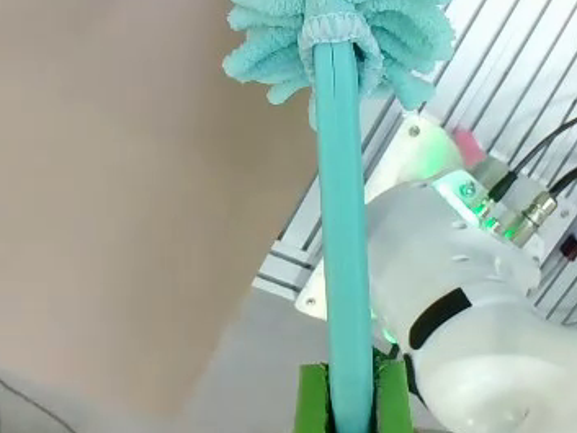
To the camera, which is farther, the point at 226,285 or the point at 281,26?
the point at 226,285

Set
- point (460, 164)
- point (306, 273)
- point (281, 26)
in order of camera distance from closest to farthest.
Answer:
point (281, 26)
point (460, 164)
point (306, 273)

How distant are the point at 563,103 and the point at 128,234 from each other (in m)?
0.440

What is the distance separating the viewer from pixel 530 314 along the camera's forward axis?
396mm

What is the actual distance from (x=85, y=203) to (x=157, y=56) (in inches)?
4.63

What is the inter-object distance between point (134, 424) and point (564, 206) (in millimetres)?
1395

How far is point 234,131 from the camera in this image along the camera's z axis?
0.399 m

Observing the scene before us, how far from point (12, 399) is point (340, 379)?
1.712 meters

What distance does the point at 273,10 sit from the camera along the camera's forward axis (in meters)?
0.137

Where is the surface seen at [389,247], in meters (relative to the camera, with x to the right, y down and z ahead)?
(0.091, 0.028, 0.526)

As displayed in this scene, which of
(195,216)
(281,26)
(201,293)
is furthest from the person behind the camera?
(201,293)

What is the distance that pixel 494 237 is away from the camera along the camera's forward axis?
51.6cm

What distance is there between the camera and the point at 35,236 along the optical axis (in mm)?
414

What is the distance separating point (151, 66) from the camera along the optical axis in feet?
1.219

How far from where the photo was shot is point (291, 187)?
421 mm

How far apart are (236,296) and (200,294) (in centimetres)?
2.8

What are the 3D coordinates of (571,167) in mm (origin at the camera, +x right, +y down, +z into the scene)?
(304, -54, 590)

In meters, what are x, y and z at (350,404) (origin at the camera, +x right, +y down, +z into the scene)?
(0.013, 0.041, 0.125)

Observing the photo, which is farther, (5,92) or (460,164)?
(460,164)

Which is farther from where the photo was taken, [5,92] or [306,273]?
[306,273]

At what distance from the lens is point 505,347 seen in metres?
0.364

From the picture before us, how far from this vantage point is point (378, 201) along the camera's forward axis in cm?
57.0

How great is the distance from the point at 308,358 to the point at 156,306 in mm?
1145
